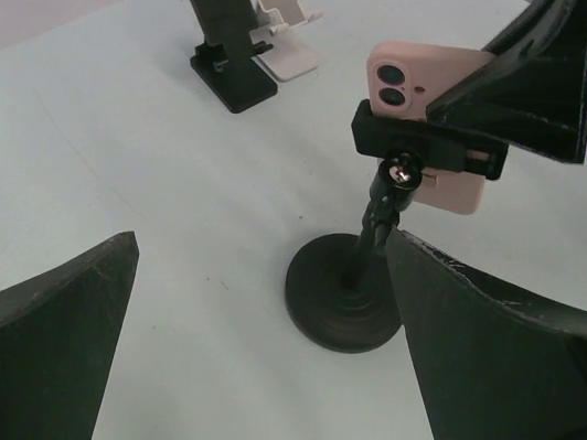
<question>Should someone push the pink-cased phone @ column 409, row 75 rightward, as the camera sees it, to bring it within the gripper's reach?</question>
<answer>no</answer>
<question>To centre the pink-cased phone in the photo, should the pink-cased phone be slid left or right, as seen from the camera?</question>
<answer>left</answer>
